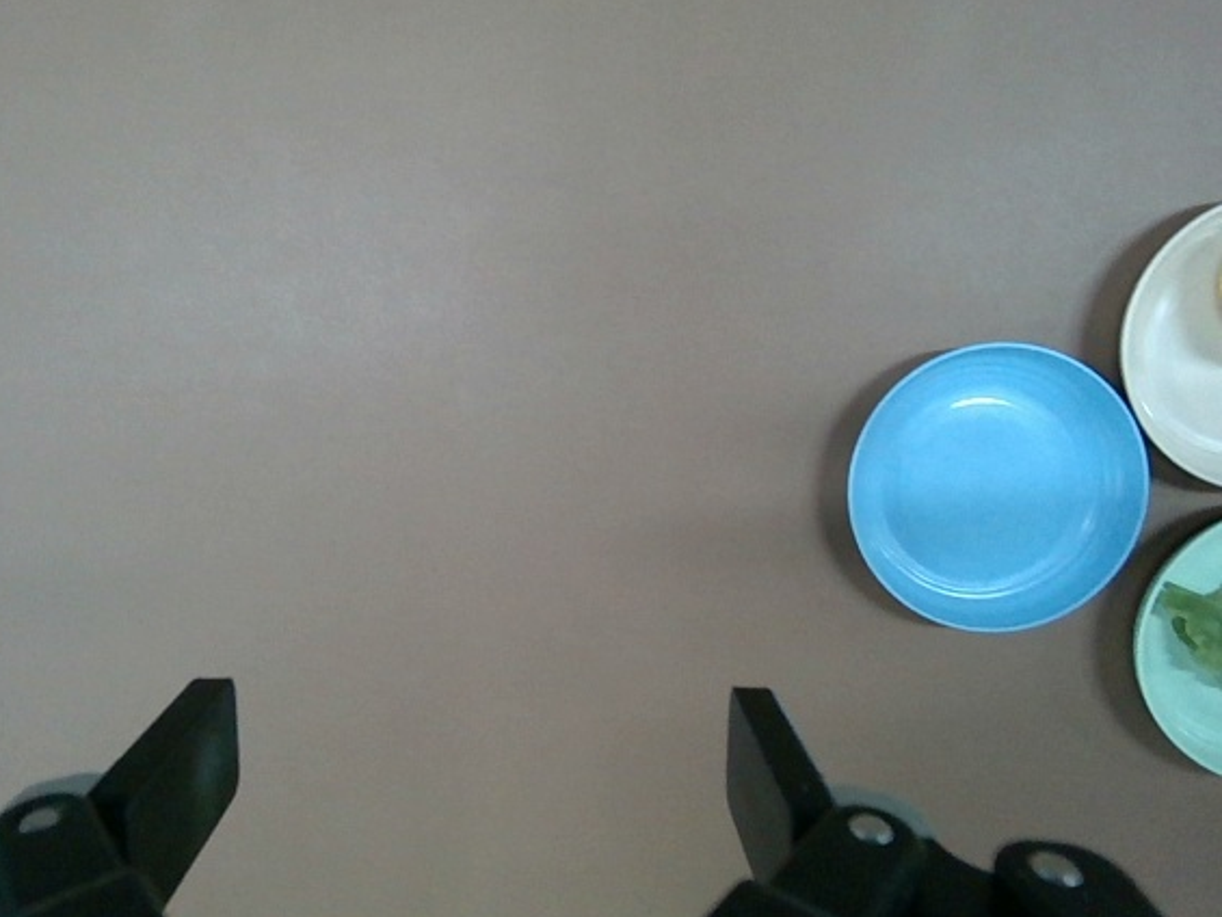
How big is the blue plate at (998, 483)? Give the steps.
True size ~ 19.7 cm
Edge pixels: (848, 487), (1147, 487)
Size in the image = 1147 - 848 = 299 px
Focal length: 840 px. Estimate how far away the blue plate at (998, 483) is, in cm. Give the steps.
Distance from the camera = focal length * true size / size in the image = 840 * 19.7 / 299 = 55.3 cm
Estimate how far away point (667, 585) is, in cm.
60.5
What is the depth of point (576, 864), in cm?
62.8
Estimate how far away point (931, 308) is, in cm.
57.7
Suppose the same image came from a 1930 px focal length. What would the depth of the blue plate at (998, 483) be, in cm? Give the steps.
Distance from the camera = focal length * true size / size in the image = 1930 * 19.7 / 299 = 127.2 cm
